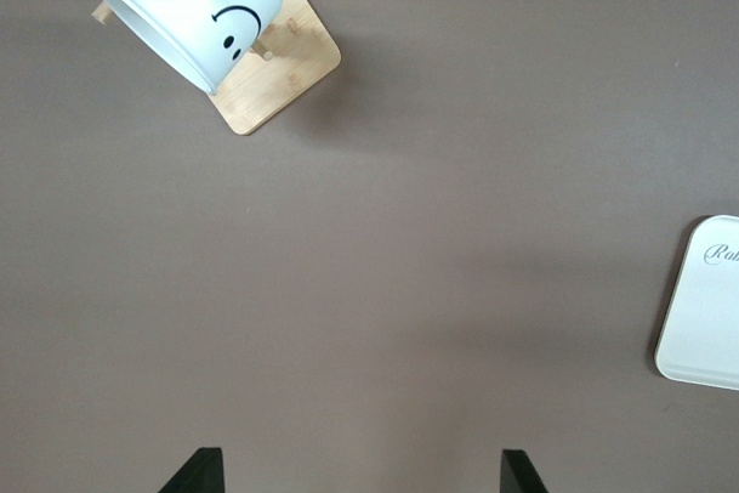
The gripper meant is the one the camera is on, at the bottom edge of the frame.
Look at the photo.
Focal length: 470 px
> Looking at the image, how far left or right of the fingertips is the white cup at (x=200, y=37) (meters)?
0.112 meters left
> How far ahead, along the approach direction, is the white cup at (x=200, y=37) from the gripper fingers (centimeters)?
About 15.4 centimeters
